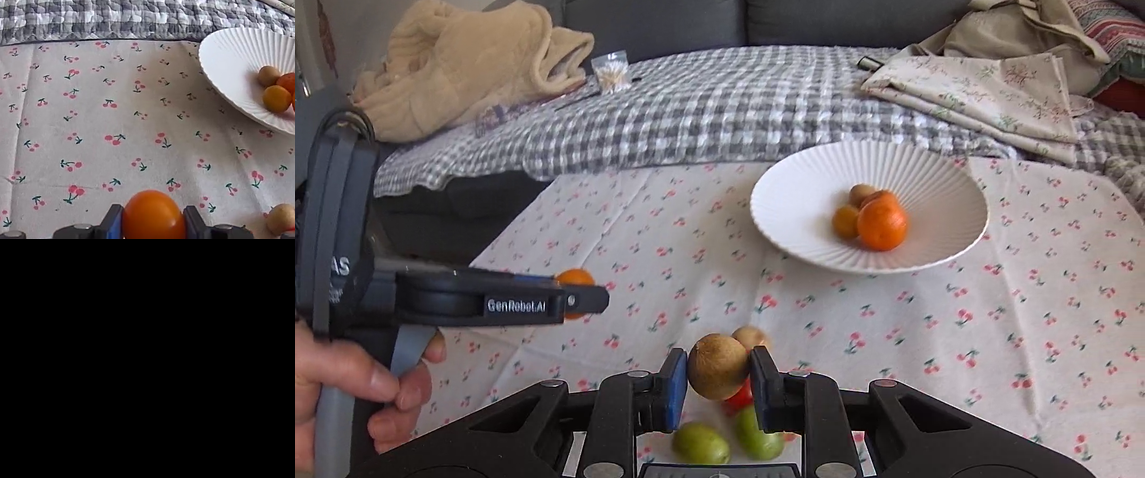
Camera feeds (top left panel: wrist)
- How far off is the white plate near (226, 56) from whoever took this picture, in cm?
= 35.9
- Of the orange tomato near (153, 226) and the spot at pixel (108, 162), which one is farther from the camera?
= spot at pixel (108, 162)
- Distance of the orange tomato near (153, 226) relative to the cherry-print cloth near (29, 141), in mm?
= 176
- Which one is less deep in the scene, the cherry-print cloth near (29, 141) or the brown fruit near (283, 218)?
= brown fruit
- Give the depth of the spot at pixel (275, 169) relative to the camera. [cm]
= 27.2
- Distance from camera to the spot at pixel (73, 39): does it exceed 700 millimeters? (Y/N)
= N
